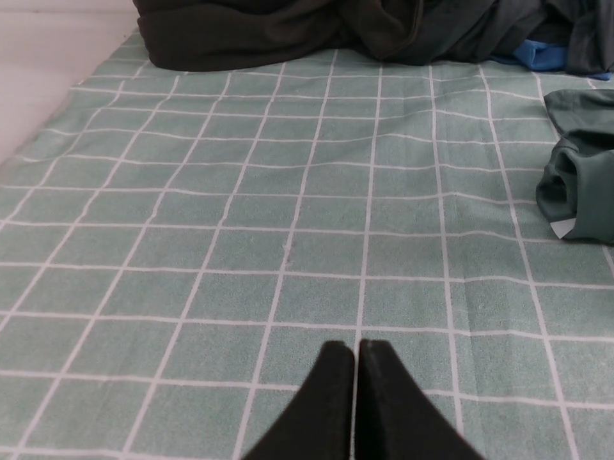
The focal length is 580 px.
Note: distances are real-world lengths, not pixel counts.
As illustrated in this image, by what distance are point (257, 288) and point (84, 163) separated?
201mm

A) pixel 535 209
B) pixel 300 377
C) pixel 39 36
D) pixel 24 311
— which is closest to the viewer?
pixel 300 377

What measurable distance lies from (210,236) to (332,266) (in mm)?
83

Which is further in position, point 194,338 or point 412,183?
point 412,183

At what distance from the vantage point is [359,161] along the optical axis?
428mm

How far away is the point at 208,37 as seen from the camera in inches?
22.19

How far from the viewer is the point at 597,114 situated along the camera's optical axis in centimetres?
45.3

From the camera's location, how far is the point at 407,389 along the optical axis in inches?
3.62

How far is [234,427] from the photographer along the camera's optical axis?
0.855 feet

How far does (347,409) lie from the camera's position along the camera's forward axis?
0.088 m

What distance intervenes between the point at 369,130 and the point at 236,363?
250 millimetres

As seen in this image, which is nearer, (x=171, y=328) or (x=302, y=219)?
(x=171, y=328)

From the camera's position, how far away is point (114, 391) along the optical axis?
0.920 ft

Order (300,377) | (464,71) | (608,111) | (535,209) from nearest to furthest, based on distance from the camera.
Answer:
(300,377)
(535,209)
(608,111)
(464,71)

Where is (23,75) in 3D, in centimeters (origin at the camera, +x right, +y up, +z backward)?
(-29.8, 16.3, -63.5)

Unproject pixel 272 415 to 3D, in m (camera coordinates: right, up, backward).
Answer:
(-0.016, -0.085, -0.265)

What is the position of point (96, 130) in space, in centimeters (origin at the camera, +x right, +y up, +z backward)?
(-17.2, 8.2, -48.9)

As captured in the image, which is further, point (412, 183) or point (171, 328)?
point (412, 183)

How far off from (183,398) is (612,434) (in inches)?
7.62

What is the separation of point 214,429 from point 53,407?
0.077 m

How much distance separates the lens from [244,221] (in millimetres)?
381

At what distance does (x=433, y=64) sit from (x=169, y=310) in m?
0.376

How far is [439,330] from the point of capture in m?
0.297
